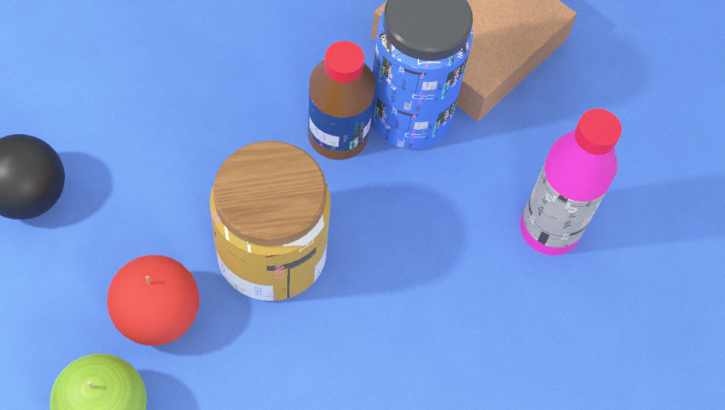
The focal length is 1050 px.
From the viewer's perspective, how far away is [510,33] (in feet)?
2.971

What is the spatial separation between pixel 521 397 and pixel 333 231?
7.80 inches

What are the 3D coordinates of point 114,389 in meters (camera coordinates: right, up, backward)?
(-0.169, -0.126, -0.714)

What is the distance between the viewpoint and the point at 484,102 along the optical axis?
2.886 ft

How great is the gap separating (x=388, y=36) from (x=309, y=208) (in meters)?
0.148

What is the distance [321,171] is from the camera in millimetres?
749

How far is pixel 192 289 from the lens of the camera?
76.6 centimetres

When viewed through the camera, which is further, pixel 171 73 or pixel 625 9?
pixel 625 9

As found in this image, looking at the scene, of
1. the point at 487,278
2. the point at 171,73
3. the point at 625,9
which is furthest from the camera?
the point at 625,9

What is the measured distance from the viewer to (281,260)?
29.36 inches

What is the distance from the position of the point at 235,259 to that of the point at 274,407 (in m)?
0.115

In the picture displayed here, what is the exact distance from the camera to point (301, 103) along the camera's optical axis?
2.962ft

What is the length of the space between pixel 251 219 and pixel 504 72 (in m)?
0.282

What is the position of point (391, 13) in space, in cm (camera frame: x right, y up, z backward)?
(2.2, 14.3, -77.8)

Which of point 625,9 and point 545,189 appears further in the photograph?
point 625,9

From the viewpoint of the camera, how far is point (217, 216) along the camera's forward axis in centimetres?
74.4

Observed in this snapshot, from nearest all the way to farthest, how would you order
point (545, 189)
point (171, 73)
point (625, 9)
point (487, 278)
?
1. point (545, 189)
2. point (487, 278)
3. point (171, 73)
4. point (625, 9)

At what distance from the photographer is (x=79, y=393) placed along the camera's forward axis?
0.710 metres

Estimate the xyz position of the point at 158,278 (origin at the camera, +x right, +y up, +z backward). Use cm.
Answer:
(-14.6, -5.3, -75.1)

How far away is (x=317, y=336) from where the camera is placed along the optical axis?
804 millimetres

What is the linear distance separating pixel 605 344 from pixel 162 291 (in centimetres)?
34.2

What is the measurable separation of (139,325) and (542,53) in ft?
1.387
